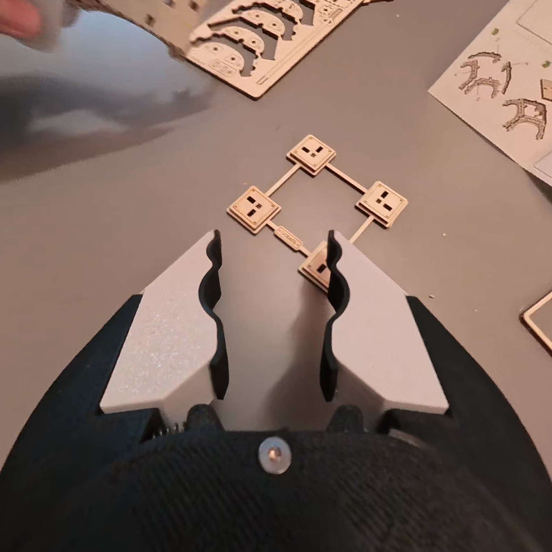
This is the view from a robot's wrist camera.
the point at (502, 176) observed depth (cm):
19.5
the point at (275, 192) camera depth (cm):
18.5
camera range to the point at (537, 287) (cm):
17.2
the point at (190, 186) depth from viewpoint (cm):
18.4
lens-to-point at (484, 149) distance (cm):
20.3
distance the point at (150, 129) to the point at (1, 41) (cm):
15.8
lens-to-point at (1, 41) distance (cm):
21.6
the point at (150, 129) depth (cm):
19.6
